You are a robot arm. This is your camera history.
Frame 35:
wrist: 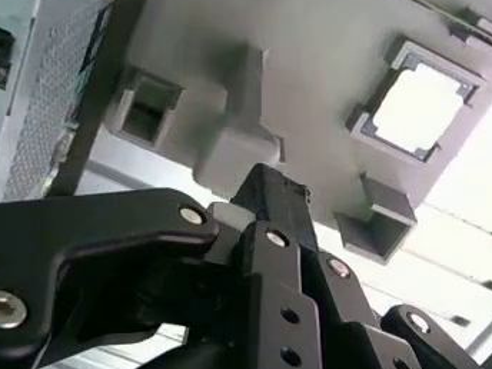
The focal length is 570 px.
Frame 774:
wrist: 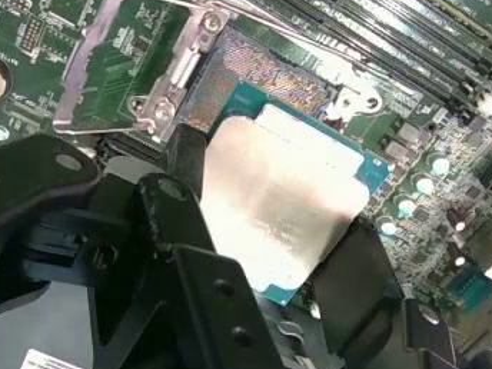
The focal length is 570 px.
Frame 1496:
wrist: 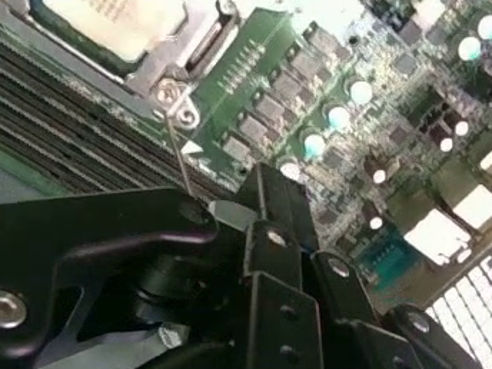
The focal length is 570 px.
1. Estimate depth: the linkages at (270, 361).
About 7.8 cm.
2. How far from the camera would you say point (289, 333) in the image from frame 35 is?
About 8.6 cm.
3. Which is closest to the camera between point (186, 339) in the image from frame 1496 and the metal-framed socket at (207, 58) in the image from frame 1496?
Point (186, 339) in the image from frame 1496.
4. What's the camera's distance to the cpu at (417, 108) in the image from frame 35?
About 34.6 cm.
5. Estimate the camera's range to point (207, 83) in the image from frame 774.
About 26.4 cm.
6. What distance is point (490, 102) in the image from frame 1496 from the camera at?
About 21.9 cm.
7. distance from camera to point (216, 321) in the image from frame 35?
About 10.4 cm.
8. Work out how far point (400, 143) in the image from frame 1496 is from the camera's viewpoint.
About 23.7 cm.
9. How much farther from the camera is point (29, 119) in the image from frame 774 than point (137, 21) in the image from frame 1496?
7.3 cm.
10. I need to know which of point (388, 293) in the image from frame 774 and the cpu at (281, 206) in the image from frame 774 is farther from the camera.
The cpu at (281, 206) in the image from frame 774.
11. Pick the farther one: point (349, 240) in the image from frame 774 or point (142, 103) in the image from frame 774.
Point (142, 103) in the image from frame 774.
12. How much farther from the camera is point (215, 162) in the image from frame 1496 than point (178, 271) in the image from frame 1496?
About 12.9 cm.
